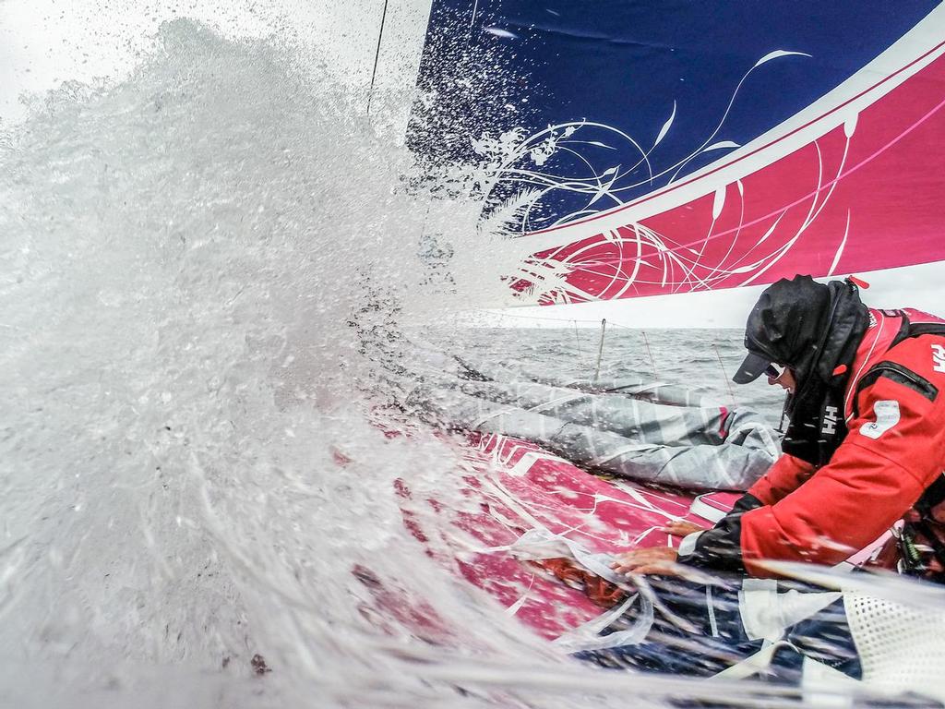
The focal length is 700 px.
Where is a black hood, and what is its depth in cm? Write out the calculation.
Pixel: (811, 355)
Edges: (803, 276), (815, 463)
Size in pixels = √((815 - 803)² + (463 - 276)²) = 187 px
Physical size ≈ 37.3 cm
Depth = focal length × physical size / size in pixels = 700 × 37.3 / 187 = 139.6 cm
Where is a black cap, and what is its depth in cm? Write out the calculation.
Pixel: (783, 325)
Edges: (740, 383), (818, 282)
Size in pixels = √((818 - 740)² + (383 - 282)²) = 128 px
Physical size ≈ 25.2 cm
Depth = focal length × physical size / size in pixels = 700 × 25.2 / 128 = 137.8 cm
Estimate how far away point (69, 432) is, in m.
1.138
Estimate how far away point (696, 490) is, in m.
2.052
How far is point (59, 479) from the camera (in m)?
1.059
